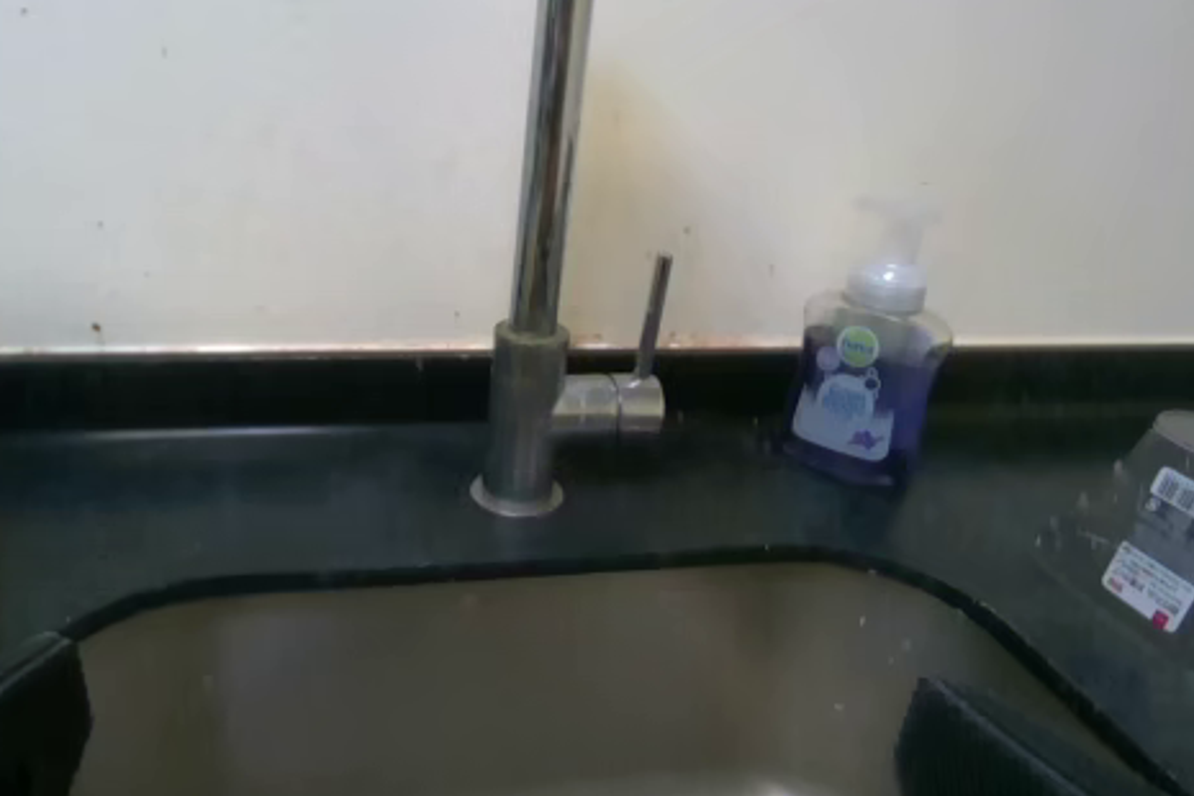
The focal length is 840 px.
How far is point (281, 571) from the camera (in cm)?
38.0
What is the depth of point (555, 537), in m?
0.419
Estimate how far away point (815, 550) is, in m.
0.429
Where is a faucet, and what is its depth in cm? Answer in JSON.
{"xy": [550, 406], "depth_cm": 42.1}
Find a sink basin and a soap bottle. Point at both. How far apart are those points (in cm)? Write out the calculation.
Sink basin: at (635, 715), depth: about 42.7 cm
Soap bottle: at (874, 342), depth: about 47.2 cm
Gap in the image plane: about 23.9 cm
Depth gap = 47.2 - 42.7 = 4.5 cm
Distance = sqrt(gap in the image plane^2 + depth gap^2) = sqrt(23.9^2 + 4.5^2) = 24.3 cm
